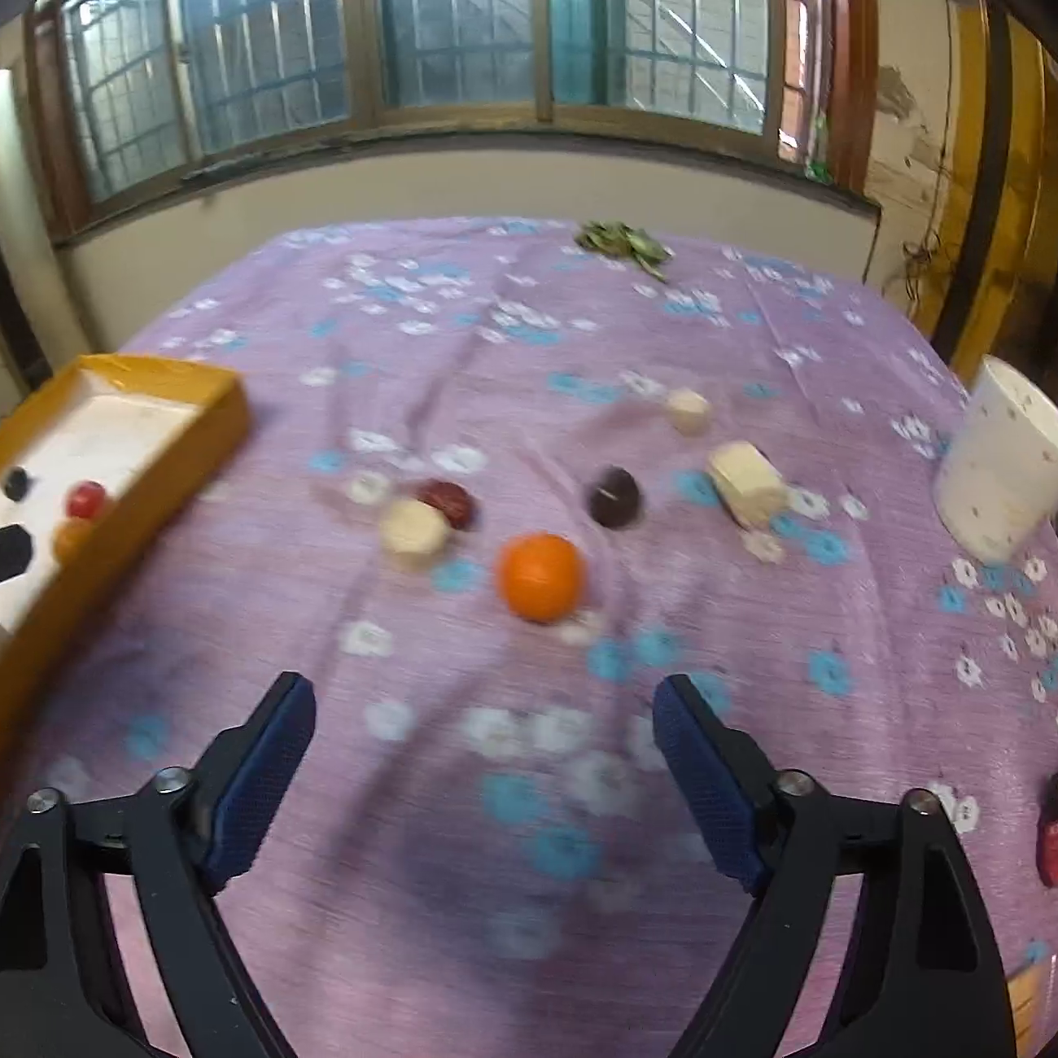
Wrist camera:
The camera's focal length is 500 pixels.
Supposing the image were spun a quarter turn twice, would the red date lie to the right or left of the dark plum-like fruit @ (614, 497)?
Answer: right
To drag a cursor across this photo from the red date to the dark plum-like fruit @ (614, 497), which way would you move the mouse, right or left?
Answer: right
